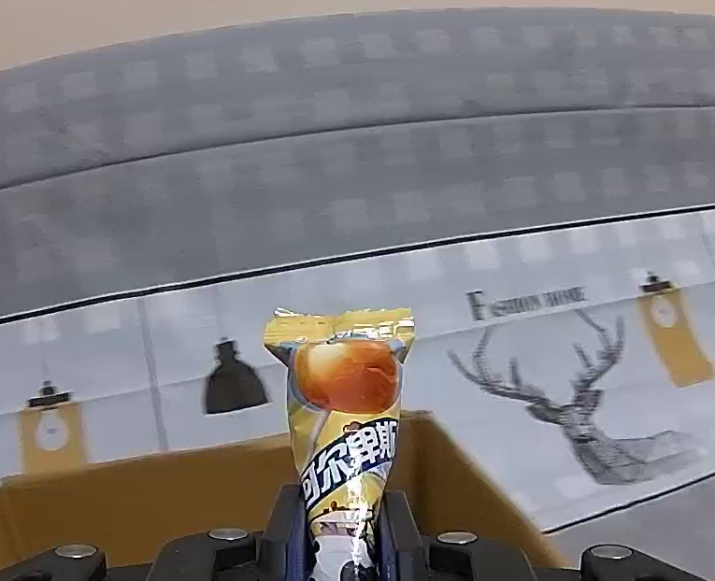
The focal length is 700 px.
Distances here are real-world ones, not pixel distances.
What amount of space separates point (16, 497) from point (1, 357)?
0.24 metres

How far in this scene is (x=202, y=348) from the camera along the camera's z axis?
61.2cm

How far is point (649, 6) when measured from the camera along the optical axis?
88.8 cm

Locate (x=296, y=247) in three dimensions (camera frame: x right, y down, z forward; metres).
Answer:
(-0.057, -0.040, 0.656)

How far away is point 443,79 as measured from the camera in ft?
2.31

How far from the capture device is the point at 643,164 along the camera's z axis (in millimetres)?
744

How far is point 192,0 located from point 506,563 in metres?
0.82

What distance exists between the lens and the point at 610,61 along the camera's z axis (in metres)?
0.75

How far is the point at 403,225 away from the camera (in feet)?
2.23

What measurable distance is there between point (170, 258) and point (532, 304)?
352mm

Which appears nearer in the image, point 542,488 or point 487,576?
point 487,576

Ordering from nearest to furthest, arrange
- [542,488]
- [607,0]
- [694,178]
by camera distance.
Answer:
[542,488] < [694,178] < [607,0]

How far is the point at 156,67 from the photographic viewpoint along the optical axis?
0.65 meters

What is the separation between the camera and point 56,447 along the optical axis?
55.7 cm

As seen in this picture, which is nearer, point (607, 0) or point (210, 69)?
point (210, 69)

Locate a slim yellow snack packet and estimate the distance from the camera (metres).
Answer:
(345, 455), 0.133 metres

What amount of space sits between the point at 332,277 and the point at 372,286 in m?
0.04

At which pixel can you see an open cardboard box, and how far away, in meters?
[127,491], 0.400 meters

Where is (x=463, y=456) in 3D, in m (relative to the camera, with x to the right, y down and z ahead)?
(0.058, 0.090, 0.371)
